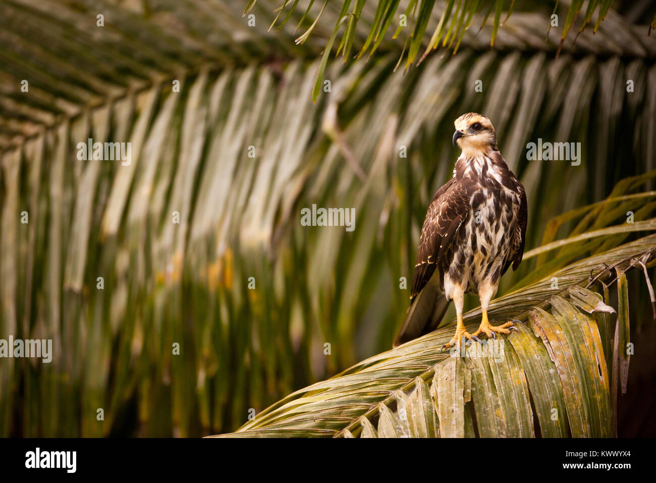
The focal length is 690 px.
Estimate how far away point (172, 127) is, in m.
1.289
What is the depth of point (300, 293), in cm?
126.5
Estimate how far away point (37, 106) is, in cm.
129.7
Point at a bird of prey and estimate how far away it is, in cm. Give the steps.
Position in the image: (468, 236)
Endpoints: (443, 347), (490, 122)
Size in pixels = √((490 − 443)² + (347 − 122)²) = 230 px
True size ≈ 37.0 cm
Distance from the camera = focal length × true size / size in pixels = 690 × 37.0 / 230 = 111.0 cm
